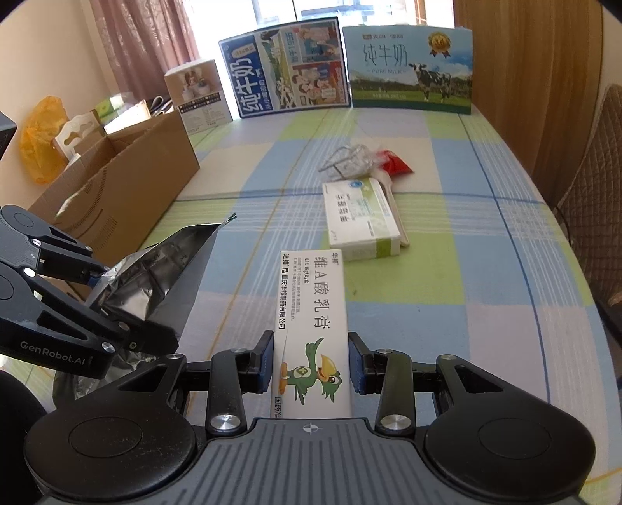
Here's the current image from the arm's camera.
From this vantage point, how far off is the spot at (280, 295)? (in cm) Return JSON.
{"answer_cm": 14.6}
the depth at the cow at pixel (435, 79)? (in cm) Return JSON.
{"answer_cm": 47.2}
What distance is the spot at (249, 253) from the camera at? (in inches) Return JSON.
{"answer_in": 12.9}
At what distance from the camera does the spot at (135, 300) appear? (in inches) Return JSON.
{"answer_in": 5.7}
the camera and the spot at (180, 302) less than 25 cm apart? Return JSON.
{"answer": true}
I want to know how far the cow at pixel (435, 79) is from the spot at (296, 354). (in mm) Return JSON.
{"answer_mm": 615}
